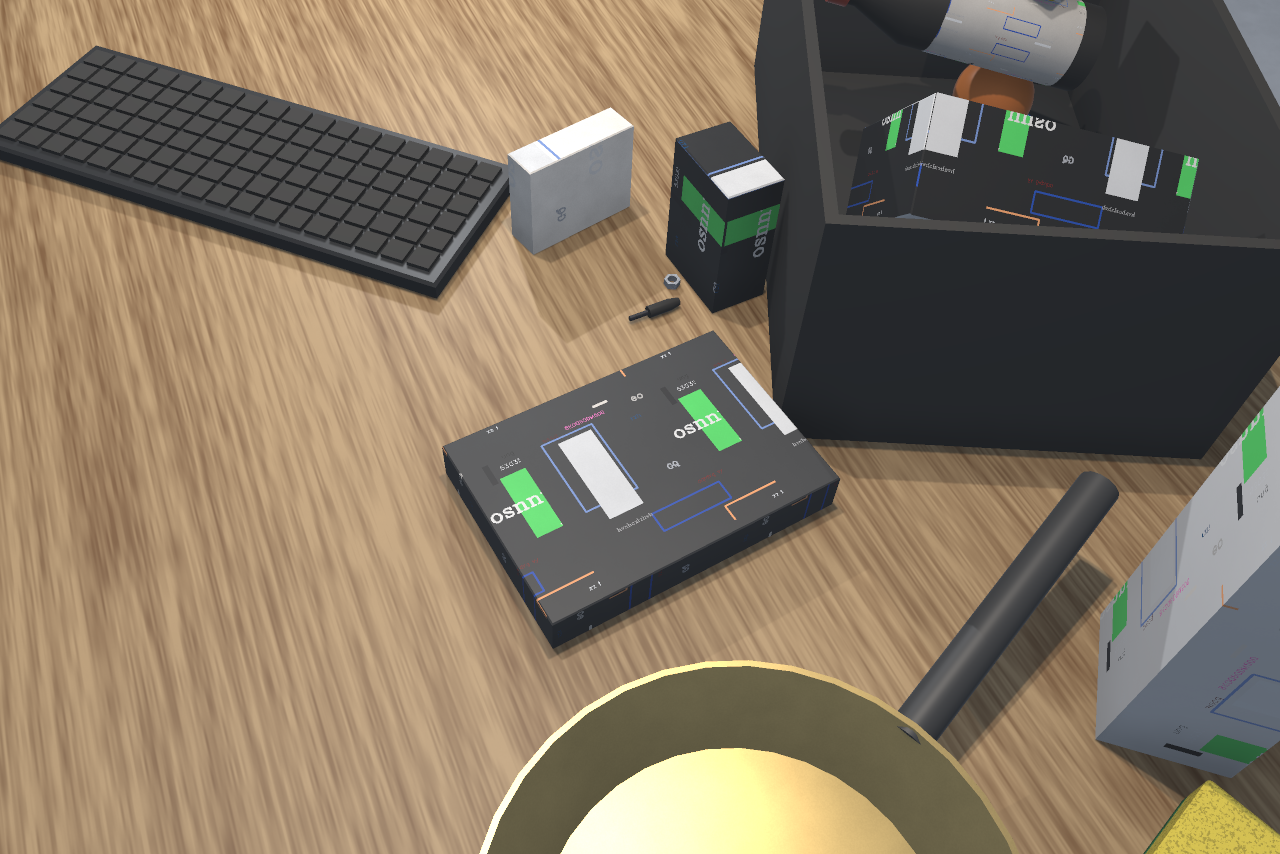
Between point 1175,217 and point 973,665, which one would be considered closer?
point 973,665

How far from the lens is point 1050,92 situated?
89.3 centimetres

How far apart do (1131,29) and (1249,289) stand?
1.020ft

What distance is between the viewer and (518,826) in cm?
48.6

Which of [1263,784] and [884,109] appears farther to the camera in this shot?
[884,109]

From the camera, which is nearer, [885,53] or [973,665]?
[973,665]

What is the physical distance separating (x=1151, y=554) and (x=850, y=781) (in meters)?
0.186

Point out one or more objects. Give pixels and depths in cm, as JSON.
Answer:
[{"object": "box", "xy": [1015, 171], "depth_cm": 59.2}]

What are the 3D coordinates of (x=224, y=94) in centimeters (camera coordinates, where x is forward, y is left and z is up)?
(81.9, 30.7, 24.6)

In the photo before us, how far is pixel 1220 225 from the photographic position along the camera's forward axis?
0.652m

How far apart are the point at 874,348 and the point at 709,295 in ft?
0.492

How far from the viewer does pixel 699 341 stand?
0.676m

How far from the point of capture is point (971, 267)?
0.554m

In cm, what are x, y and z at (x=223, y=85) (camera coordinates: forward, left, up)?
(83.0, 31.2, 25.6)

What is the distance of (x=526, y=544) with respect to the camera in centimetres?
58.2

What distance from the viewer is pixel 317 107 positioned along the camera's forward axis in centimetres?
84.2

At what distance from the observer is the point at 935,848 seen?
0.509 m

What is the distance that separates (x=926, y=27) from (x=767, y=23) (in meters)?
0.137
